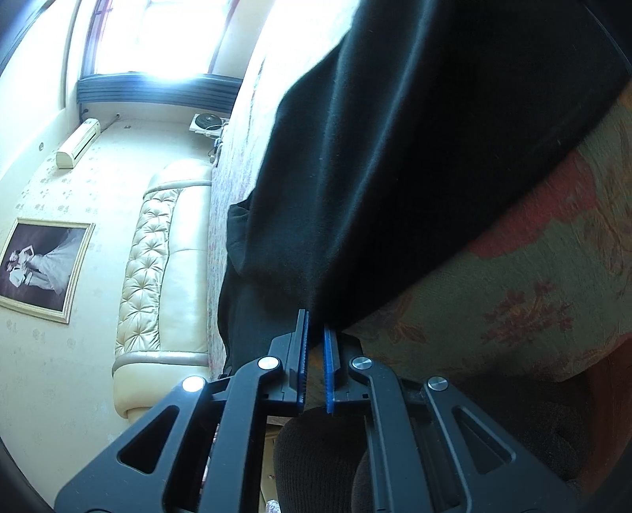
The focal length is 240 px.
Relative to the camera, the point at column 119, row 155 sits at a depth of 192 centimetres.
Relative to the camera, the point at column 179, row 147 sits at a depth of 229 centimetres.
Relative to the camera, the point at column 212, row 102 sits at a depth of 245 centimetres.
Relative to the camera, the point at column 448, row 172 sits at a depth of 9 centimetres.
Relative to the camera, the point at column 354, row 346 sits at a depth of 10 centimetres.
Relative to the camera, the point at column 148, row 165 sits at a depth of 201 centimetres.
